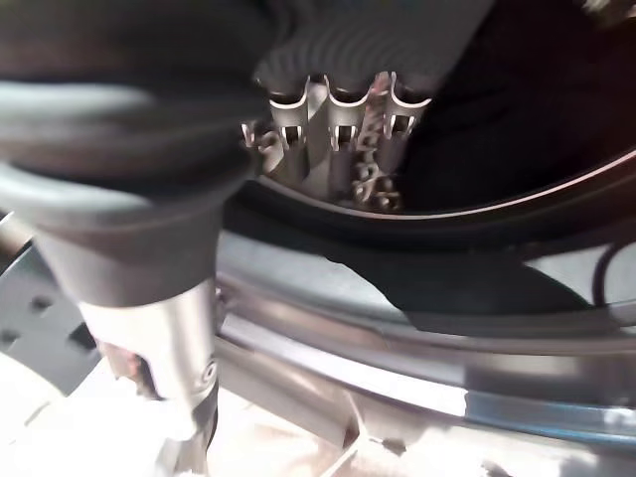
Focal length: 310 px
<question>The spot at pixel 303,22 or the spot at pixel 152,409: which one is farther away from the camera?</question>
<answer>The spot at pixel 152,409 is the more distant one.</answer>
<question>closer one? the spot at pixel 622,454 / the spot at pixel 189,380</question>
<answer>Should be the spot at pixel 189,380.</answer>
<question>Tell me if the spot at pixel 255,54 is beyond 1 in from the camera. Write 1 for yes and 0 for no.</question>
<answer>1</answer>
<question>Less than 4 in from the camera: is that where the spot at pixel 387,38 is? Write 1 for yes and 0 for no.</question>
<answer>1</answer>
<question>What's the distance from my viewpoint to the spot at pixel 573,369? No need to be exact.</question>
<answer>Looks like 6 in.</answer>
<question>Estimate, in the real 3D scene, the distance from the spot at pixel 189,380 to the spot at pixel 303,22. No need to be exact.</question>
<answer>I'd say 3 in.</answer>
